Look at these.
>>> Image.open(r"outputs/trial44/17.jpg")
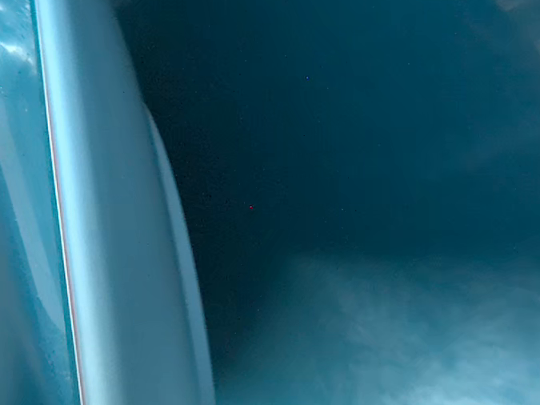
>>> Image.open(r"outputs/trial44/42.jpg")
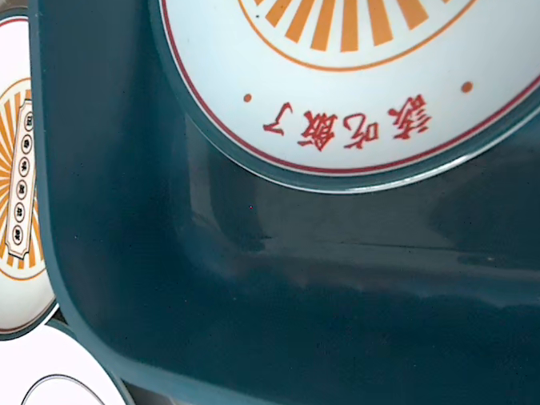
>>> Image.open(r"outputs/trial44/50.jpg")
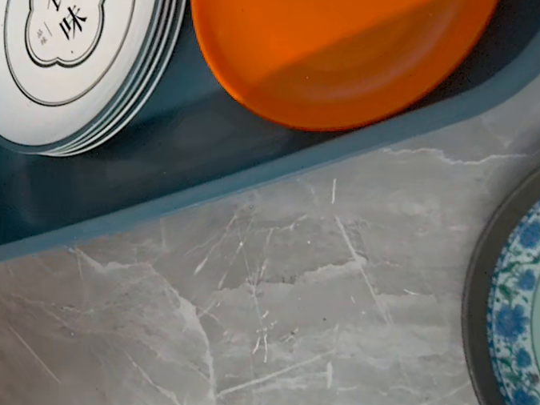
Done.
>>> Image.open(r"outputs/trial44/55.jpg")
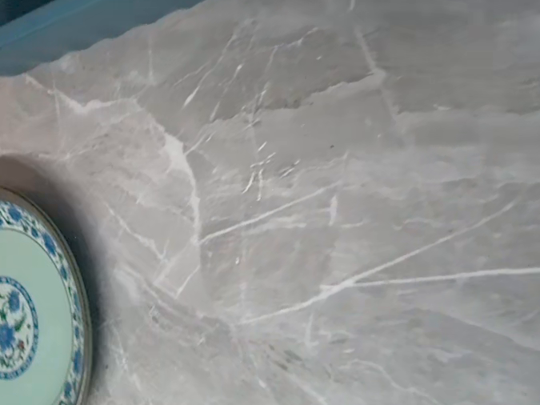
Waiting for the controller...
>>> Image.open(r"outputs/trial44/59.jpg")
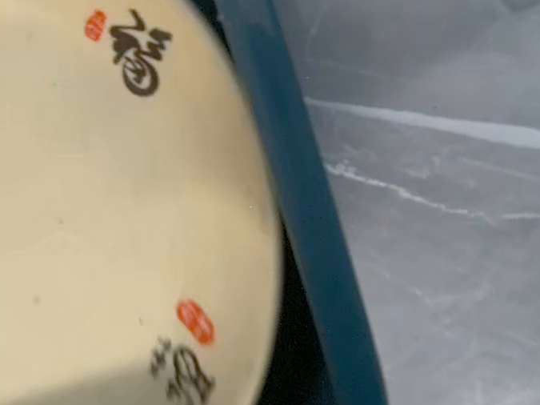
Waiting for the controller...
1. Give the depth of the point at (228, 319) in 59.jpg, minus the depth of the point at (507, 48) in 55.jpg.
-76 millimeters
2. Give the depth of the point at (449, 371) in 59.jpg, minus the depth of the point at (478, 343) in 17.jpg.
60 millimeters
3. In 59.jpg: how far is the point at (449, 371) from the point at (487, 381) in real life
around 10 millimeters
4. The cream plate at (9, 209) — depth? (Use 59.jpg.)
around 136 millimeters
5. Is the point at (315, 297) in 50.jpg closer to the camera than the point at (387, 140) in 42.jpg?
no
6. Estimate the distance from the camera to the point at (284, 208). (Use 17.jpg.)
around 125 millimeters
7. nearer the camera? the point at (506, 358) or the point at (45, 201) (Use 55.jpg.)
the point at (506, 358)
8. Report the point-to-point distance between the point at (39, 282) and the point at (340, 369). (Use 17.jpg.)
around 140 millimeters
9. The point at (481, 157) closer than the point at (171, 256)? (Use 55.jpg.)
yes
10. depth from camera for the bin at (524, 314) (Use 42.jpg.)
around 173 millimeters
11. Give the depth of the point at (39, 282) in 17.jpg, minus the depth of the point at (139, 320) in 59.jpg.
80 millimeters
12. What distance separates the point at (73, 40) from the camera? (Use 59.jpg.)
around 125 millimeters
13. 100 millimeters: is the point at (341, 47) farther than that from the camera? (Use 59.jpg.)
yes
